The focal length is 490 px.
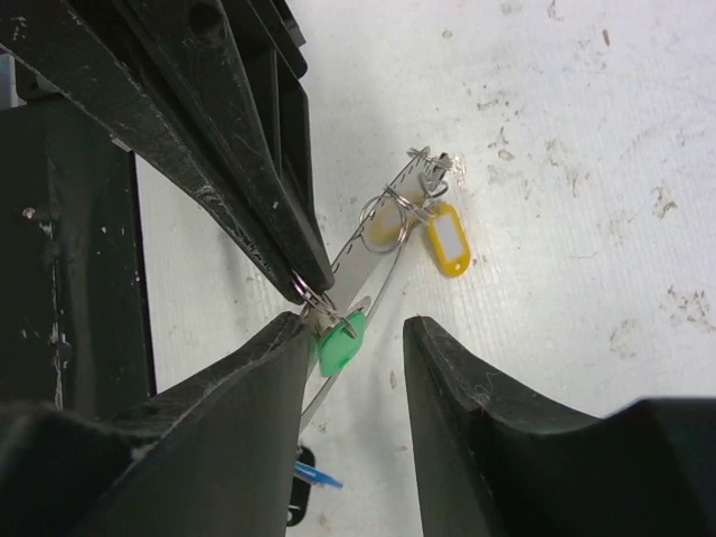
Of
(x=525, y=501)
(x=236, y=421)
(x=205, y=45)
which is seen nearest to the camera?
(x=525, y=501)

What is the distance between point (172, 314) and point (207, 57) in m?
0.245

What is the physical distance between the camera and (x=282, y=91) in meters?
0.174

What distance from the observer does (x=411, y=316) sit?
0.315 meters

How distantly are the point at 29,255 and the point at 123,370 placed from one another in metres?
0.112

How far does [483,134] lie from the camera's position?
0.331 meters

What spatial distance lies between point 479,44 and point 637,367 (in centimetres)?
24.1

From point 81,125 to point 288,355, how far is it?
33.2 centimetres

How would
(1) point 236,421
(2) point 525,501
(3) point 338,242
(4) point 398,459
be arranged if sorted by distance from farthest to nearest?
(3) point 338,242
(4) point 398,459
(1) point 236,421
(2) point 525,501

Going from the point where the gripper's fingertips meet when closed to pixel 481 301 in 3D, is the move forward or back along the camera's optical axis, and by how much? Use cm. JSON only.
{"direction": "forward", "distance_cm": 16.3}

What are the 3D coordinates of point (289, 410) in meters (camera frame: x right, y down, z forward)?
(-0.017, 0.035, 0.122)

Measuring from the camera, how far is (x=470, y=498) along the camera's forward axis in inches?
2.57

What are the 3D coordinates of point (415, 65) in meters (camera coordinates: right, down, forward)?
(0.041, -0.145, 0.344)

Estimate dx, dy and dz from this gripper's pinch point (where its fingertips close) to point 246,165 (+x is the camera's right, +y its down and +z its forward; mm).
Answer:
(-29, -46, -18)

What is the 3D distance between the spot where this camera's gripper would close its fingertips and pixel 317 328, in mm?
16

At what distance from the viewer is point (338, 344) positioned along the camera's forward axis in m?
0.166

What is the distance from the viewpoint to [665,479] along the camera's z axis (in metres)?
0.031

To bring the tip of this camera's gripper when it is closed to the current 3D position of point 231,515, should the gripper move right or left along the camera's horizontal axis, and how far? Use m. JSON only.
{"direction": "left", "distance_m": 0.018}

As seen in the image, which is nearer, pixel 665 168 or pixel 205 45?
pixel 205 45

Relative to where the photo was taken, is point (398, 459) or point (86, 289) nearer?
point (398, 459)

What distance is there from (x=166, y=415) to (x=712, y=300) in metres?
0.337

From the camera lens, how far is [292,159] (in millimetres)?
171

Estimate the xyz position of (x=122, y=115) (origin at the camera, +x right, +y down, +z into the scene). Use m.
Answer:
(-0.060, -0.039, 0.123)

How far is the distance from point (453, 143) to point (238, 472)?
29.3 centimetres

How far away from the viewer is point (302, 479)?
303 mm

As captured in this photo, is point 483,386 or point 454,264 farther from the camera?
point 454,264

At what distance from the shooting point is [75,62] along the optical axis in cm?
11.4
